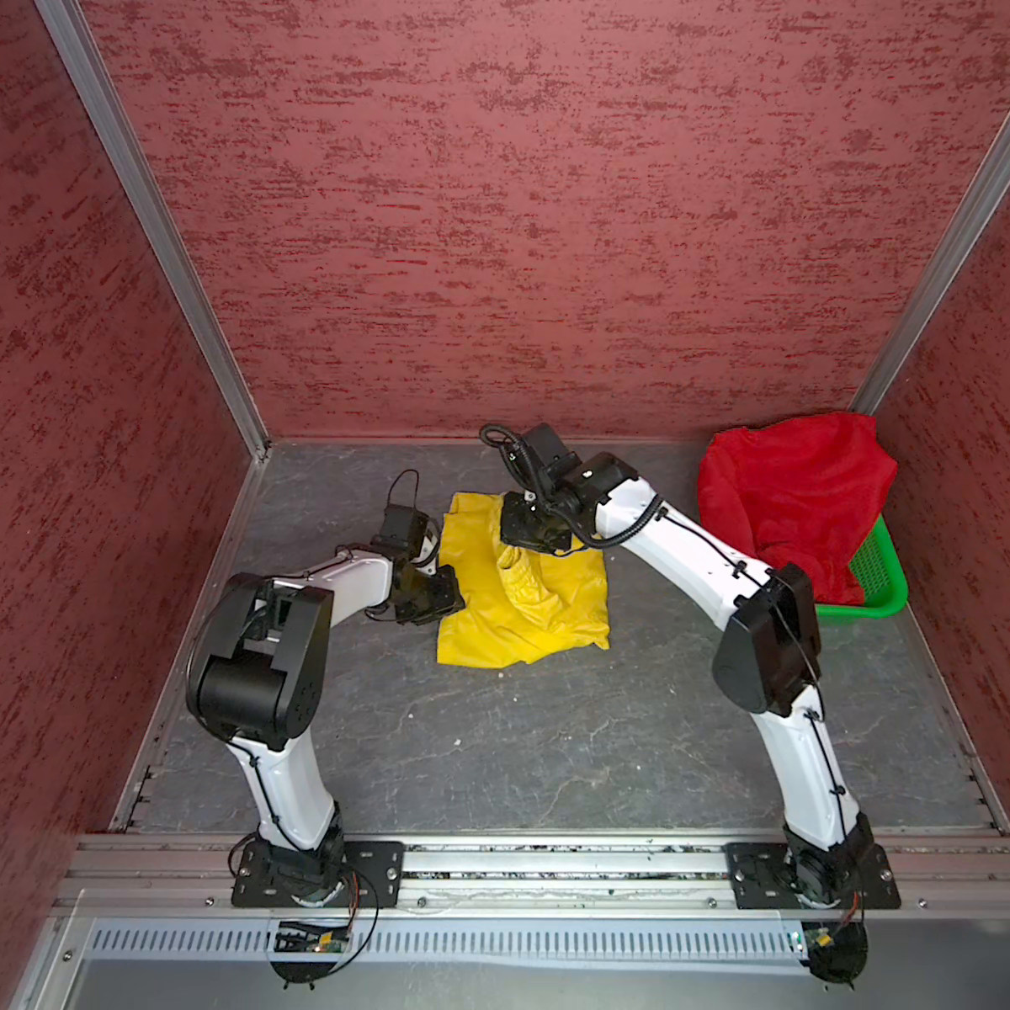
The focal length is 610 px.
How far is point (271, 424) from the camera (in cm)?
124.9
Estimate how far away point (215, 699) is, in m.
0.50
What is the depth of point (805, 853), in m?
0.67
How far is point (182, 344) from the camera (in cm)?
101.2
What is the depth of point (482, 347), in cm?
109.2
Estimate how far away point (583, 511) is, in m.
0.67
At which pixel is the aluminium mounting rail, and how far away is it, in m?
(939, 873), 0.770 m
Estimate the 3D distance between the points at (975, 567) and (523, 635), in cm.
68.0
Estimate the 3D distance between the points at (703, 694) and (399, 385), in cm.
76.1
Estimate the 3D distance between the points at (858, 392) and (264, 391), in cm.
114.6
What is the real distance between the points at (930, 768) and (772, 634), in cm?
52.5
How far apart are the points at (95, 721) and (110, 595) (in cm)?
16.4
